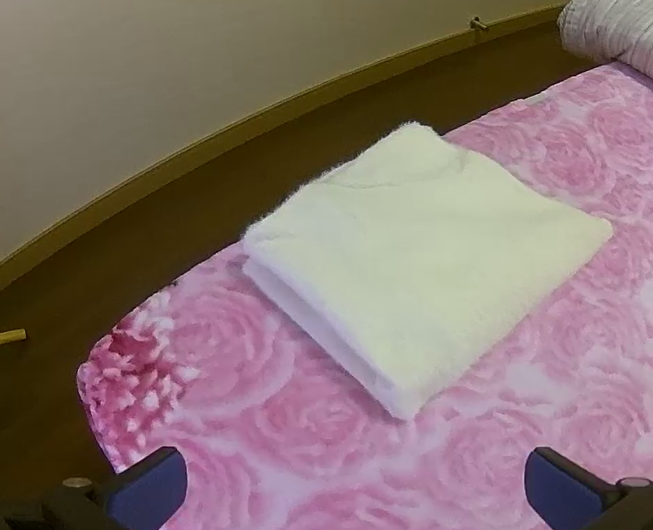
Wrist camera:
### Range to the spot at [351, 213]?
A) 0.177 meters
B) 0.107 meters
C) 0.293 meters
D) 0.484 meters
D

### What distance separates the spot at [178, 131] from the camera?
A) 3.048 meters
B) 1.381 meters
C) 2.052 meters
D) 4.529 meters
B

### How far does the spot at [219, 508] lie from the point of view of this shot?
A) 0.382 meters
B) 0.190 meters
A

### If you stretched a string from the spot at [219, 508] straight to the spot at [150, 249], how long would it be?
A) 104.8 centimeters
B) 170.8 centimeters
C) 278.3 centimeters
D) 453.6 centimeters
A

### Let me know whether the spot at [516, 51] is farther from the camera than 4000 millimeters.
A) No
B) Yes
A

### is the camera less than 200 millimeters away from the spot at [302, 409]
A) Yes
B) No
B

